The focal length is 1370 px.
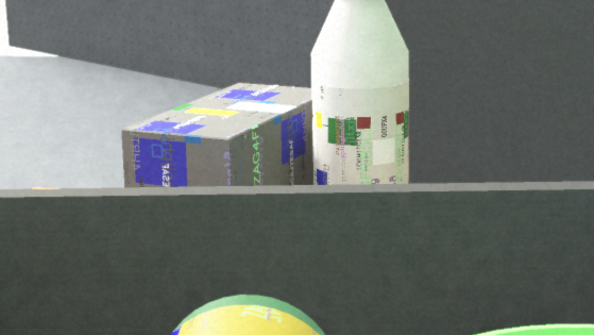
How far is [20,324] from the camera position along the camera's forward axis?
0.61 metres

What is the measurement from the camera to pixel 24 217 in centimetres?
60.3

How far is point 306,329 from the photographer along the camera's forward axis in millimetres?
464

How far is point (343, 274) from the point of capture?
607 mm

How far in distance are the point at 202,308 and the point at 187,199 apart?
122 millimetres

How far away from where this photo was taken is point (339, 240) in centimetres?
60.3

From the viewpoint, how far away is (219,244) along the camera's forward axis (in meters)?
0.60

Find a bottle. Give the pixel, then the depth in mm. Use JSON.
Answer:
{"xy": [360, 86], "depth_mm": 739}

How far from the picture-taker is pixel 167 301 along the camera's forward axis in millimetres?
611

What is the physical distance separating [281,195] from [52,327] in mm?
120

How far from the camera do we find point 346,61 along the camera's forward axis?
28.99 inches

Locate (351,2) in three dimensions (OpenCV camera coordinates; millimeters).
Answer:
(29, -89, 742)

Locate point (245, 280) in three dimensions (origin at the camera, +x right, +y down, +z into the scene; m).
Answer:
(-0.023, 0.050, 0.608)
